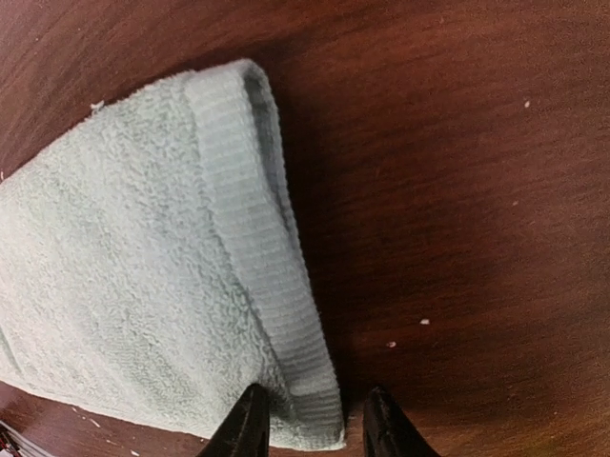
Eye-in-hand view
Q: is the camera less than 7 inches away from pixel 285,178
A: yes
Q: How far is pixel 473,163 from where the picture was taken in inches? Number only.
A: 3
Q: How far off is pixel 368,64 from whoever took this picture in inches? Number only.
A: 3
